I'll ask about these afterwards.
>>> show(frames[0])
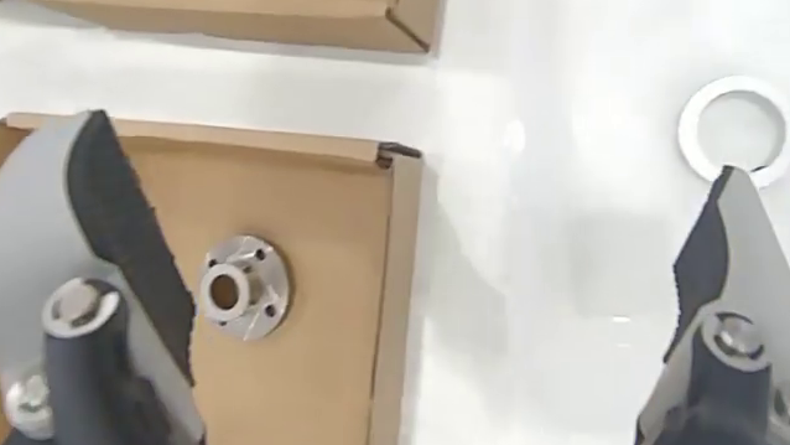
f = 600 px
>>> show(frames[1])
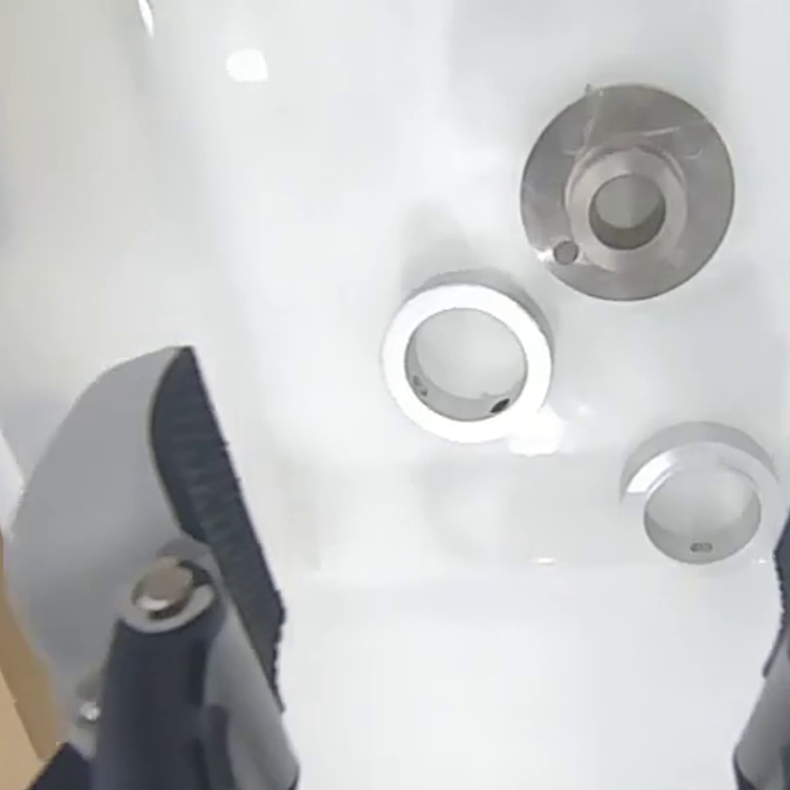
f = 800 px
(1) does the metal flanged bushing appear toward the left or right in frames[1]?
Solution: right
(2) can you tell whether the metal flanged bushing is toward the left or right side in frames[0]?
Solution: left
